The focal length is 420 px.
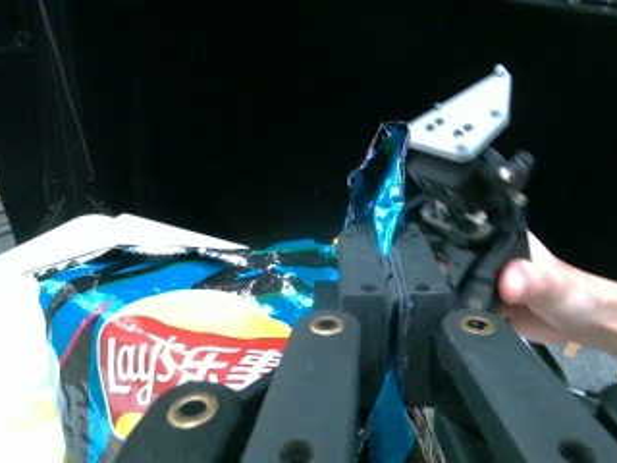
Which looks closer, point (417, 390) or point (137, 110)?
point (417, 390)

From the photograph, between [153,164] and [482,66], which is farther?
[153,164]

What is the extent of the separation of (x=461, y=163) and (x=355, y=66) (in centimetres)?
100.3

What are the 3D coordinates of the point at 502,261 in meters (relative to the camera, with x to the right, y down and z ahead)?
(0.101, 0.016, 0.212)

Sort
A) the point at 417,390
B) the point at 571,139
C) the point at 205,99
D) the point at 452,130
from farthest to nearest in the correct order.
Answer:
1. the point at 205,99
2. the point at 571,139
3. the point at 452,130
4. the point at 417,390

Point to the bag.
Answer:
(218,338)

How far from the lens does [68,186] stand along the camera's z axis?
135.7 cm

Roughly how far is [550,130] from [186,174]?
112.5cm

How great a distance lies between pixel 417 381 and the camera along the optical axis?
82 mm

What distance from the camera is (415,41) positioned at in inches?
41.16

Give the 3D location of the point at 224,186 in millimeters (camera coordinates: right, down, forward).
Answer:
(-279, -152, 1433)

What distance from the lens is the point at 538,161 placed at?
1061 millimetres

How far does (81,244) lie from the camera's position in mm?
494

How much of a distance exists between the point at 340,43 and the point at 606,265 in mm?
959

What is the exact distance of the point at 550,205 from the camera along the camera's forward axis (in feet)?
3.61

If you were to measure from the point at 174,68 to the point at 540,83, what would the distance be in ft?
3.42

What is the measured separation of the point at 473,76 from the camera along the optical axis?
103.2 cm

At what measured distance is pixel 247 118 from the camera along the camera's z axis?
4.258 ft
